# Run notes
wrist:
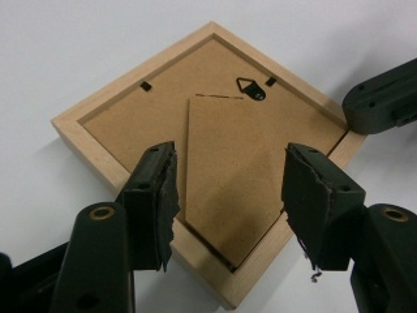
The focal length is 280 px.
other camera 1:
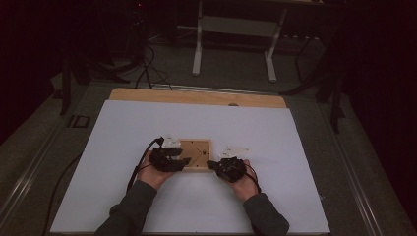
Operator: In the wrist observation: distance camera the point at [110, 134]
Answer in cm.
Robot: About 14.1 cm.
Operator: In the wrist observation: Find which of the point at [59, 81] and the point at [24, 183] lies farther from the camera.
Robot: The point at [59, 81] is farther.
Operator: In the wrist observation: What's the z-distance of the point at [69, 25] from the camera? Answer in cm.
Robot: 21.7 cm or so.
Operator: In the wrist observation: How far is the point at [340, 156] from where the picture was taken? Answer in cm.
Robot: 14.5 cm.
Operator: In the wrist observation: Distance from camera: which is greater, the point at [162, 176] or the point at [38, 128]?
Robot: My answer is the point at [38, 128].
